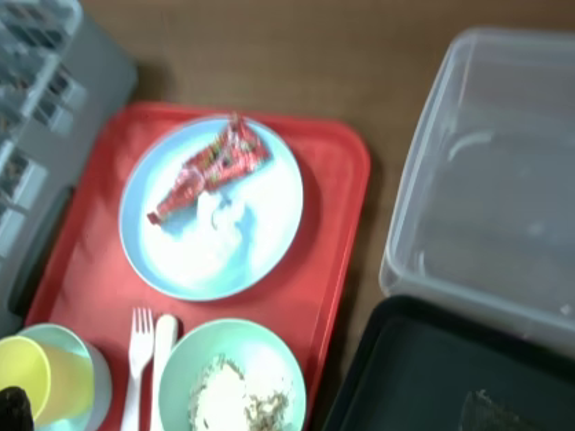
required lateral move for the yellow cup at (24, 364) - Left
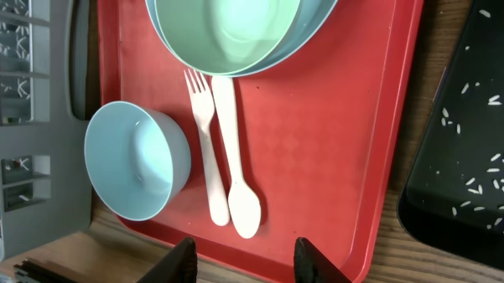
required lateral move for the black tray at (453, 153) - Right
